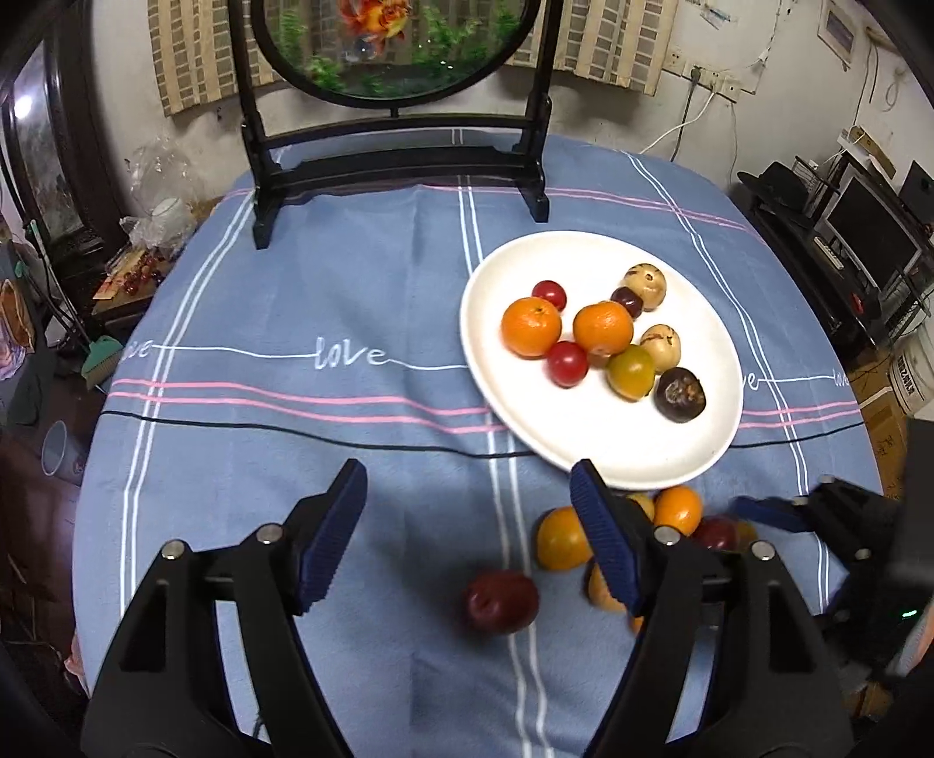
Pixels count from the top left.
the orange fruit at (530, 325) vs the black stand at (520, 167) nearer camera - The orange fruit.
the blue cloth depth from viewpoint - 11 in.
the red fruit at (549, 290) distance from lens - 11 in.
